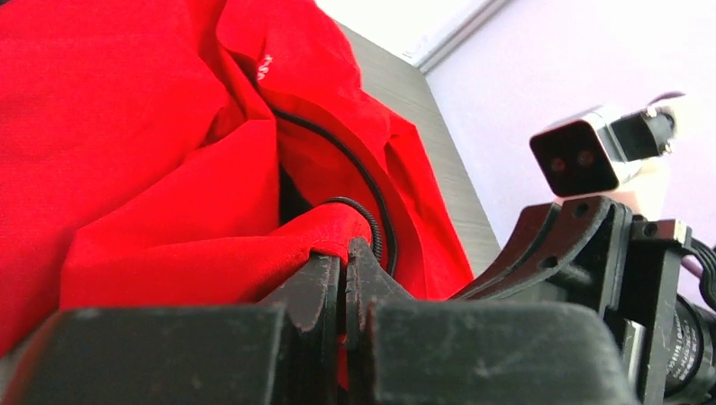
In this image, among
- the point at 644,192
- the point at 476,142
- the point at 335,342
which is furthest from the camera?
the point at 476,142

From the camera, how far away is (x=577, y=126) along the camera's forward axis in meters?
0.203

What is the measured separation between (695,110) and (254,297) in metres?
0.219

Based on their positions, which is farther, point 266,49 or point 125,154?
point 266,49

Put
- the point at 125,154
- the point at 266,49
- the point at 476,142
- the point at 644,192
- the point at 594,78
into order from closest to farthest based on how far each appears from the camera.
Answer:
the point at 644,192 < the point at 125,154 < the point at 266,49 < the point at 594,78 < the point at 476,142

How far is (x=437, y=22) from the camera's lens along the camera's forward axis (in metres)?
0.827

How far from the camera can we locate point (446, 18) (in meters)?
0.823

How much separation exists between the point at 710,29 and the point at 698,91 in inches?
3.58

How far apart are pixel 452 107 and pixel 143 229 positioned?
0.740m

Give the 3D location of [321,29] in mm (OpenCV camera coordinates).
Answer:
(-48, -227, 506)

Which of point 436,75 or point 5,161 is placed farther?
point 436,75

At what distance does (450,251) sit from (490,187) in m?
0.285

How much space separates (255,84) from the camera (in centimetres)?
38.2

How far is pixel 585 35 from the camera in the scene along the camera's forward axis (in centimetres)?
68.4

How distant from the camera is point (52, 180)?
9.05 inches

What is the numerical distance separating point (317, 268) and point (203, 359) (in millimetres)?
77

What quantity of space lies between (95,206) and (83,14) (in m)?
0.129

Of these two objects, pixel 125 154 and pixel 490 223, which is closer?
pixel 125 154

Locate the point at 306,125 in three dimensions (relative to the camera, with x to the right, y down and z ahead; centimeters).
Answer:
(-4.2, -6.3, 31.9)

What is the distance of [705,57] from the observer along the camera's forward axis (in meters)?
0.565

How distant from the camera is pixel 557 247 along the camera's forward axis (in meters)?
0.173

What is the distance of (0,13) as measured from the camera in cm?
22.6

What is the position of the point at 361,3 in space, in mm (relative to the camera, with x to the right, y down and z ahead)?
(7, -380, 737)
